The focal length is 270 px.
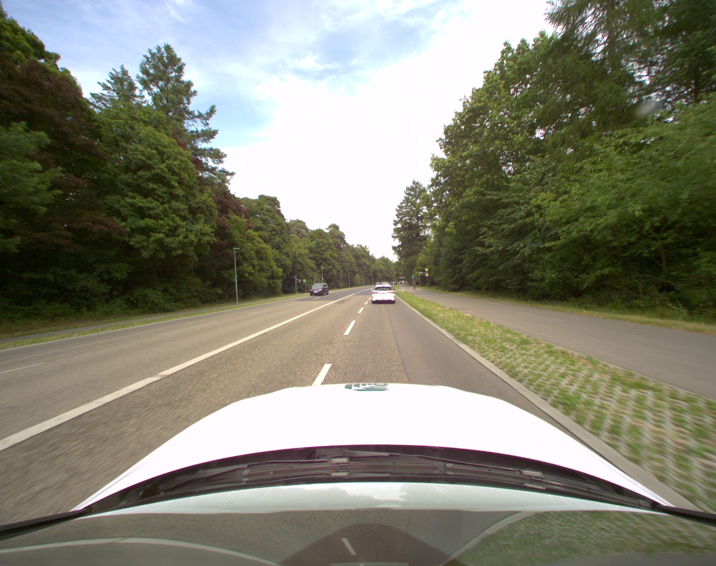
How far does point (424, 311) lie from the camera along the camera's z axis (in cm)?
1359

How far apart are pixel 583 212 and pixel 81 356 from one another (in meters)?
17.1

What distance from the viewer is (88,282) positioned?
582 inches

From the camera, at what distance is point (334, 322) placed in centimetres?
1045

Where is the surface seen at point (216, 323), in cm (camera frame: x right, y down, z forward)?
(-605, 171, 1106)

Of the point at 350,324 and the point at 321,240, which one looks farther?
the point at 321,240

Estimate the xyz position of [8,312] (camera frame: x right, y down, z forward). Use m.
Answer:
(-18.36, 1.58, 13.89)

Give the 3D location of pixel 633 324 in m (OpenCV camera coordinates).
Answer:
(7.75, 1.22, 7.68)

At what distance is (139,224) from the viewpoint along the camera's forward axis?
1590cm

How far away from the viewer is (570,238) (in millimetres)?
11342

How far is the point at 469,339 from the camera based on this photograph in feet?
22.7

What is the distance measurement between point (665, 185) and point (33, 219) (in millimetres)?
26216

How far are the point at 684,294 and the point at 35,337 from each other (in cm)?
2200

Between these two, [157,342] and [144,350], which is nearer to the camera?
[144,350]

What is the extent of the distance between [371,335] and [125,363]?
553cm

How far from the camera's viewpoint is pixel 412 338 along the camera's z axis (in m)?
7.16

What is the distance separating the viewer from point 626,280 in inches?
440

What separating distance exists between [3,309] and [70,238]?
4.10 m

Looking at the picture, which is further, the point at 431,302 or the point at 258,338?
the point at 431,302

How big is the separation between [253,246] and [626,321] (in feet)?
101

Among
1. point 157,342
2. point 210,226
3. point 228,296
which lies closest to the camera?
point 157,342

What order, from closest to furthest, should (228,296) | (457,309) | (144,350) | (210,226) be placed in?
(144,350) → (457,309) → (210,226) → (228,296)

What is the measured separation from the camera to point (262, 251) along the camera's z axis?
3443cm
